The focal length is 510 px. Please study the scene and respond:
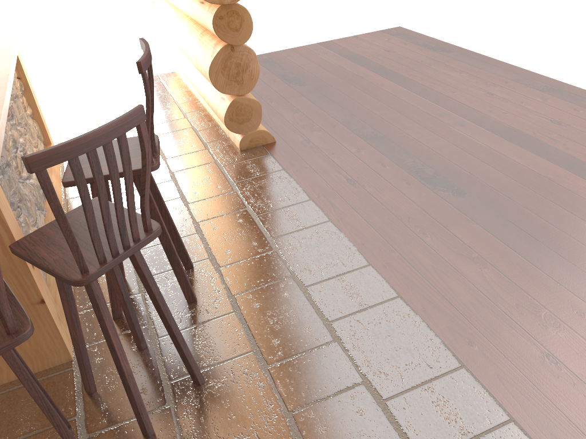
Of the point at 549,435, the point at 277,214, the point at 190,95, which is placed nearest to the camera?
the point at 549,435

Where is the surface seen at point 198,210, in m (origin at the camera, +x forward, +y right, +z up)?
(3.56, -0.66, 0.06)

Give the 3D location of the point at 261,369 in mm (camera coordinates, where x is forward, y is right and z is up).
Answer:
(2350, -144, -696)

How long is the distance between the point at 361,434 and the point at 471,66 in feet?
15.4

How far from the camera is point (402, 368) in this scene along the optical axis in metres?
2.29

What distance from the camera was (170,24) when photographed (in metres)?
5.09

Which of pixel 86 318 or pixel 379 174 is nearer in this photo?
pixel 86 318

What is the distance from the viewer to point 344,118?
15.4 feet

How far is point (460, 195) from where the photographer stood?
344 cm

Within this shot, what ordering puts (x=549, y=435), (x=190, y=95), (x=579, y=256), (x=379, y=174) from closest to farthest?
(x=549, y=435)
(x=579, y=256)
(x=379, y=174)
(x=190, y=95)

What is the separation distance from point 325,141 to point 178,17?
2.00 metres

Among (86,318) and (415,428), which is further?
(86,318)

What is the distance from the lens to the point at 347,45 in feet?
21.9

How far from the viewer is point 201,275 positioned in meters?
2.96

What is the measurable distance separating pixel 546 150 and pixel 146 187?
10.7 feet

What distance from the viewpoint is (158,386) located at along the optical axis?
2.32 metres

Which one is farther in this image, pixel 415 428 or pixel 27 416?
pixel 27 416

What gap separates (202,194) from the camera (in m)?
3.74

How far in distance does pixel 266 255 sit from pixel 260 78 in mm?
3359

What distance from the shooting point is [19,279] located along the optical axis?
2178 mm

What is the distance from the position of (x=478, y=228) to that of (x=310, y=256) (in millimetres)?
1050

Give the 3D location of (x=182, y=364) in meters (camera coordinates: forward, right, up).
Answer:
(2.41, -0.52, -0.69)

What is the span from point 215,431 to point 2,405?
102cm
